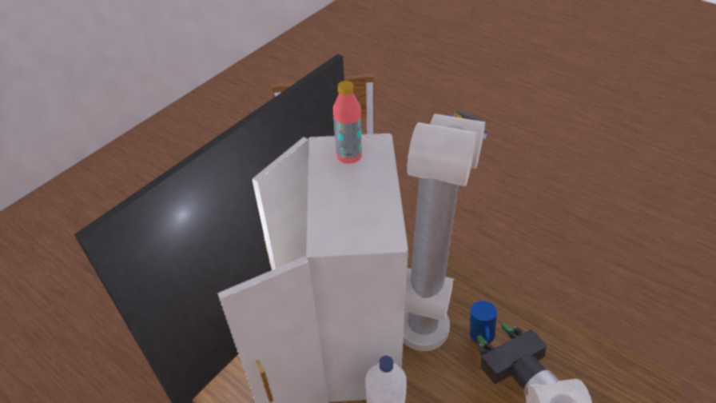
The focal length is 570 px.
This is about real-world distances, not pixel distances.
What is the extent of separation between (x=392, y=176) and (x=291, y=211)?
0.942ft

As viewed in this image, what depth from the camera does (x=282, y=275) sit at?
1001 mm

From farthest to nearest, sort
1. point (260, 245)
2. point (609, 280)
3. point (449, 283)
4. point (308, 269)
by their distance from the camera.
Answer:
point (609, 280) > point (260, 245) > point (449, 283) > point (308, 269)

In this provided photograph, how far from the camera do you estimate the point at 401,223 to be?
1.070 m

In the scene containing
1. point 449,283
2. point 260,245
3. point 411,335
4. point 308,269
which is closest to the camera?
point 308,269

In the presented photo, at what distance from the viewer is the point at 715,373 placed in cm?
227.7

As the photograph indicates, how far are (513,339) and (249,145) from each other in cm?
80.5

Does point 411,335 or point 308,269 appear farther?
point 411,335

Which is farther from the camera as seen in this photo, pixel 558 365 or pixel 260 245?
pixel 260 245

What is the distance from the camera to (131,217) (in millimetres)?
1181

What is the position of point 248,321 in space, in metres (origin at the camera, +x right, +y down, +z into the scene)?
(-0.201, 0.219, 1.037)

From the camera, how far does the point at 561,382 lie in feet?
4.184

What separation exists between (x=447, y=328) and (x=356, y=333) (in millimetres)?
407

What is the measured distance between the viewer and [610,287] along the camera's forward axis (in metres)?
2.585

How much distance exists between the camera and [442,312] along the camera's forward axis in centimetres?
139.6

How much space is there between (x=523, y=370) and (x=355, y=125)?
697 millimetres

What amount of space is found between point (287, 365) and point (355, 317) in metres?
0.184

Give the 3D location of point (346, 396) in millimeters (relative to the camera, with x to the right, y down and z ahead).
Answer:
(-29, 484, 1409)

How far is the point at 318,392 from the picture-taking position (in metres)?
1.348

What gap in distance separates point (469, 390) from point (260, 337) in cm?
62.3

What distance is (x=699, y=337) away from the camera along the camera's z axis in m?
2.395

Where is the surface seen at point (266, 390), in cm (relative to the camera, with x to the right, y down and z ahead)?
(-18.7, 38.7, 115.8)
